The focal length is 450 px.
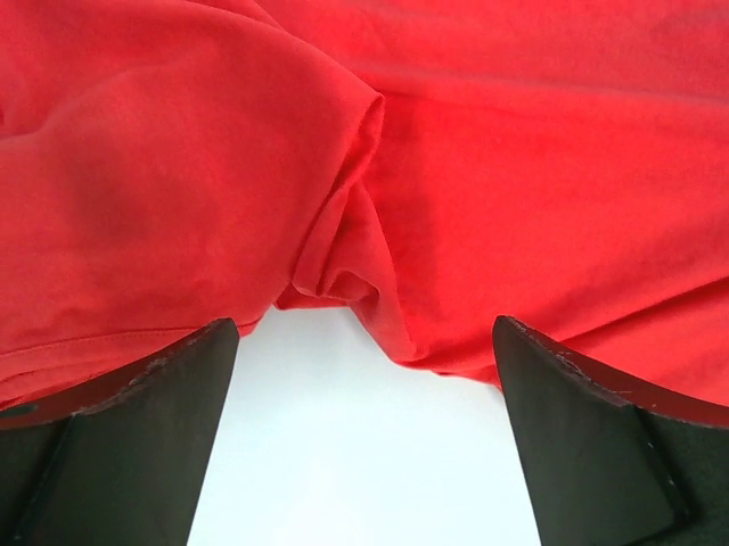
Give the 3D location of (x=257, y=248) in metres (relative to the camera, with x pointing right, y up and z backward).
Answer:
(-0.048, 0.012, -0.194)

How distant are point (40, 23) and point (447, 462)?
0.942 feet

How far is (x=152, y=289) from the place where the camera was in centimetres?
19.0

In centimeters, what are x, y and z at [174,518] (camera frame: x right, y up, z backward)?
(-4.5, -5.7, -10.3)

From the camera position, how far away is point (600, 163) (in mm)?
219

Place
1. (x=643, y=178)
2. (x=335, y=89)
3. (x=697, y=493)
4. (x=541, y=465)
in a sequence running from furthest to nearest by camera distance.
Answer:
1. (x=643, y=178)
2. (x=335, y=89)
3. (x=541, y=465)
4. (x=697, y=493)

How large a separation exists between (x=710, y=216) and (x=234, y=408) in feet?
0.86

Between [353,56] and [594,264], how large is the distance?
15.3 centimetres

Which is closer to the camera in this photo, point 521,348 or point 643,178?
point 521,348

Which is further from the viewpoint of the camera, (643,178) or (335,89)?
(643,178)

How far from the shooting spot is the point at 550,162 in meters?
0.22

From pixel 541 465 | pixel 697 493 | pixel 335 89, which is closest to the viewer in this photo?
pixel 697 493

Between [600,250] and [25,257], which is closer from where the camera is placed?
[25,257]

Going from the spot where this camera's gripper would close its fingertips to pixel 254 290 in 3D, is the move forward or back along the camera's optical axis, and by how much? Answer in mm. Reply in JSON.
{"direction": "forward", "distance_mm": 48}

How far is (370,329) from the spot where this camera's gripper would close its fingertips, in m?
0.06

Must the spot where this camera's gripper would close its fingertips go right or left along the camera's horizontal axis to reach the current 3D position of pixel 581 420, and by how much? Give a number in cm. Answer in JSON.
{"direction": "right", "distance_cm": 4.5}

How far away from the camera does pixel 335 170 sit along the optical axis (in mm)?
185

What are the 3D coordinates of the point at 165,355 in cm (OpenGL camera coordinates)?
(-4.9, -1.9, -10.8)

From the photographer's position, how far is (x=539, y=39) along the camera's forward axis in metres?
0.21

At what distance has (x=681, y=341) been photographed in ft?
0.76

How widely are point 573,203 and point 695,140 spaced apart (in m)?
0.07

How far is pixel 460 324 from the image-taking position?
0.23 m

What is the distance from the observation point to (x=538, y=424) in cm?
11.3

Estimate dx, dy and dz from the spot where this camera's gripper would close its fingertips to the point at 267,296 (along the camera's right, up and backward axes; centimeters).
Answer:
(-4.3, 0.9, -5.0)

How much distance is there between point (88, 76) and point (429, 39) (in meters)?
0.15

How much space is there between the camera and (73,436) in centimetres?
6.8

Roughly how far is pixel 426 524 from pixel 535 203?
0.639 feet
